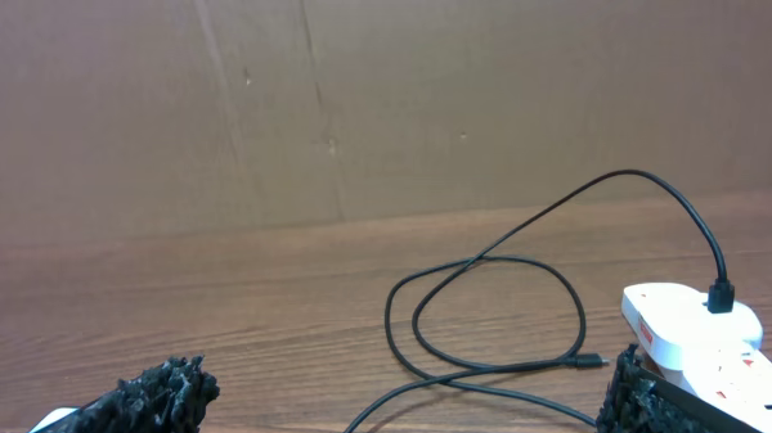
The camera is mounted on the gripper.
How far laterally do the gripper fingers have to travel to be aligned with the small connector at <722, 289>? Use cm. 20.7cm to the right
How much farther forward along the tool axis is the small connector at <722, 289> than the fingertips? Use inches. Around 6.4in
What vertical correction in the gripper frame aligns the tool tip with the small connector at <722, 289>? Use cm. 7.9cm down
